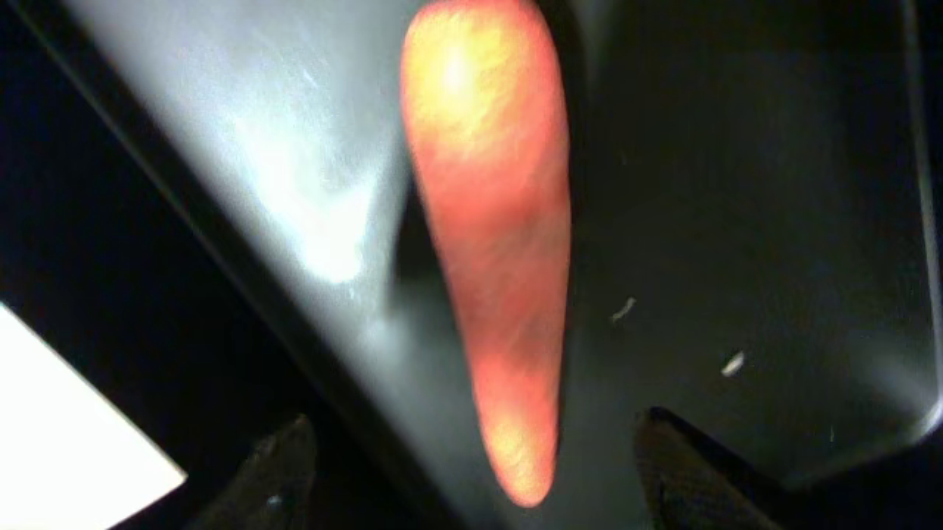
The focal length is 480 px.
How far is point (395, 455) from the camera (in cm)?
14.8
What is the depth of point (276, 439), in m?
0.081
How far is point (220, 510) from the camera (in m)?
0.064
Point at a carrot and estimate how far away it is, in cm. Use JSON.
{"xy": [482, 87], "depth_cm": 9.1}
